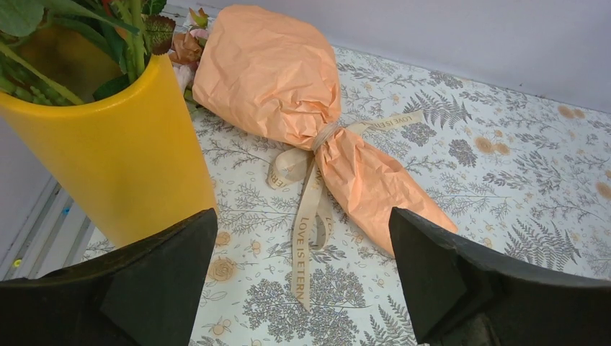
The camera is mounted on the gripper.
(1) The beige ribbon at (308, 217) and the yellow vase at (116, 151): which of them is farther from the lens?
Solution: the beige ribbon
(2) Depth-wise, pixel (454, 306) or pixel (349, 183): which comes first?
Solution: pixel (454, 306)
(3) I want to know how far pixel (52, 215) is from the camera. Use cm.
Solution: 37.7 centimeters
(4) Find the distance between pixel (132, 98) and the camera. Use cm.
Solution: 16.3 centimeters
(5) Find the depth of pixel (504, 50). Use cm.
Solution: 63.2 centimeters
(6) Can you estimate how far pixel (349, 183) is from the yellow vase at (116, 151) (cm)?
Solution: 29.5 centimeters
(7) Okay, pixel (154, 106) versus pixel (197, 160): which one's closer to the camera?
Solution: pixel (154, 106)
